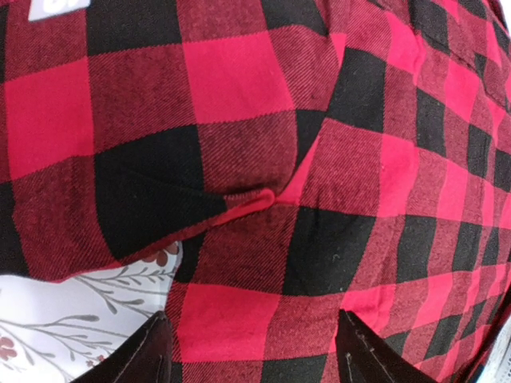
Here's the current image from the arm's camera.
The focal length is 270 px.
Q: up or down, end-effector frame, gripper line to the cloth @ <334, 177>, how far
In mm, please.
A: 43mm up.
Q: Based on this wrist cam shot, is the cloth @ <334, 177> left of where the TCP is now? Return a boolean.
A: False
Q: would 90mm of forward travel leave the gripper short of the cloth @ <334, 177>
Return a boolean.
A: False
